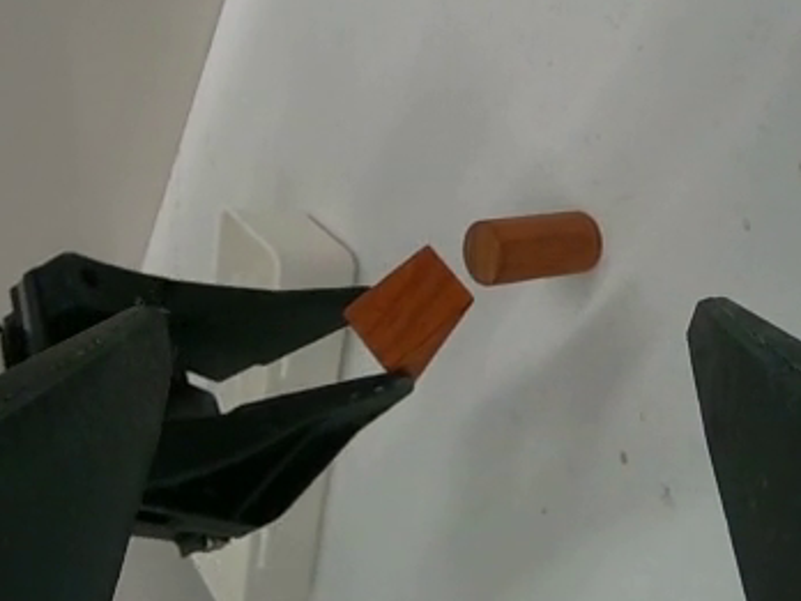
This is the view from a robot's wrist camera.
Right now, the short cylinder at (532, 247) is 0.25 m from the gripper tips.
